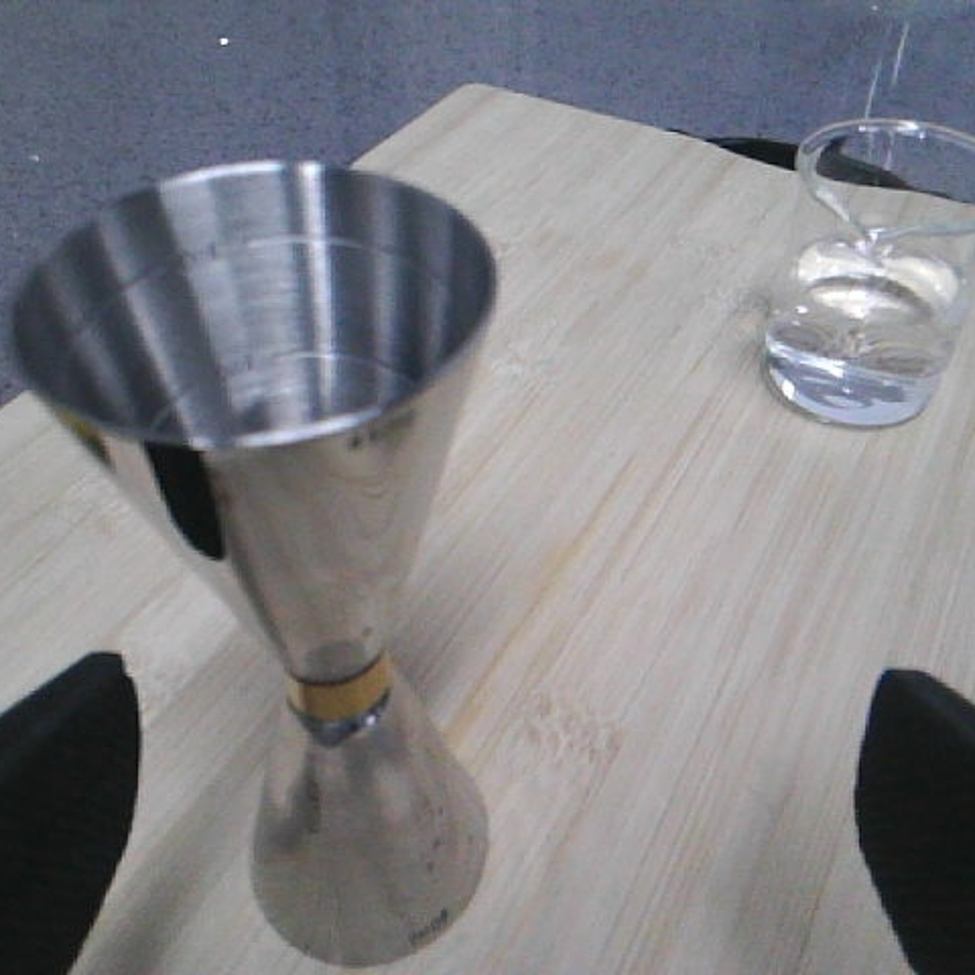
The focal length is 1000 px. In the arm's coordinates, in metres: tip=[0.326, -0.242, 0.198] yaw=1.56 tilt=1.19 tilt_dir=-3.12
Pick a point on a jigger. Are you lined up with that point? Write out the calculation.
Jigger: pixel (252, 336)
Where the gripper would land if it went straight down: (511, 960)
Offset right in the image ≈ -0.030 m
Offset up in the image ≈ 0.034 m
Image right, in the arm's axes = (cos(yaw), sin(yaw)) = (cos(1.56), sin(1.56)) = (0.011, 1.000)
Image up, in the arm's axes = (-sin(yaw), cos(yaw)) = (-1.000, 0.011)
Move = offset right × image right + offset up × image up = -0.030 × (0.011, 1.000) + 0.034 × (-1.000, 0.011) = (-0.034, -0.030) m
Goal = tip + move = (0.326, -0.242) + (-0.034, -0.030) = (0.292, -0.272) m
Distance to move = √((-0.034)² + (-0.030)²) = 0.045 m
Lined up (within 0.02 m)? 0.045 ≥ 0.02, so no
